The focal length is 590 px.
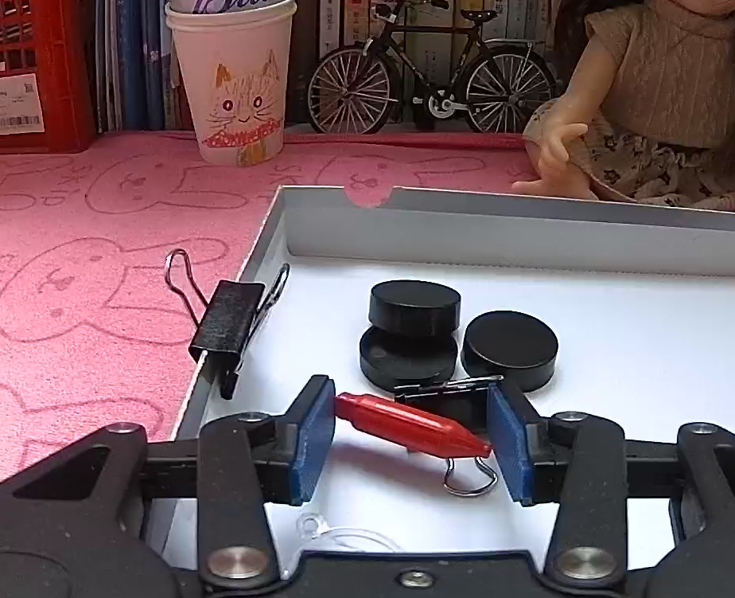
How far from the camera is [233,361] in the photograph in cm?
16.3

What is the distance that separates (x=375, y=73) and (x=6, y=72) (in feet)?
0.86

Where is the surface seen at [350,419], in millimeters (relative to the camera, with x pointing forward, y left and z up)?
(159, 5, -33)

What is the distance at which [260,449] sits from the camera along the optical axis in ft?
0.35

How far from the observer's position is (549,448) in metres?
0.10

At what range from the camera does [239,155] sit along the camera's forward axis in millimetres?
343

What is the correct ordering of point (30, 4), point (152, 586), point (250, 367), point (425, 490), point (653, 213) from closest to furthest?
point (152, 586) → point (425, 490) → point (250, 367) → point (653, 213) → point (30, 4)

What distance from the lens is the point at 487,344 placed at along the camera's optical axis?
0.20m

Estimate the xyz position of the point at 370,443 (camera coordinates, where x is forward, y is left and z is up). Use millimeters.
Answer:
(176, 0, -44)

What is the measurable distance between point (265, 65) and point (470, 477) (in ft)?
0.81

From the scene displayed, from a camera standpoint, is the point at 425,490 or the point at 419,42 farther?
the point at 419,42

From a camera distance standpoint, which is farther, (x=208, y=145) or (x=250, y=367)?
(x=208, y=145)

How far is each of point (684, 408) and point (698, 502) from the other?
129mm

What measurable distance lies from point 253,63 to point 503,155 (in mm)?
166

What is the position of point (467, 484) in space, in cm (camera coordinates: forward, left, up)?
(16.4, -2.8, -5.4)

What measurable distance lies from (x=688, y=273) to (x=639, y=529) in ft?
0.50

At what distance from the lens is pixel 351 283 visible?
9.57 inches

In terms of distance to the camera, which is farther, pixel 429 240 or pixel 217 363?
pixel 429 240

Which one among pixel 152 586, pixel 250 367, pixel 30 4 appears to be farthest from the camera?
pixel 30 4

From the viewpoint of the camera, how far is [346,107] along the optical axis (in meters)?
0.38

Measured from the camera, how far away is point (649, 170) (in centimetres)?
31.2

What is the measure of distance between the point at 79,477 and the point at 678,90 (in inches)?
13.17

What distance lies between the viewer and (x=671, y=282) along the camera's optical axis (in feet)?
0.82
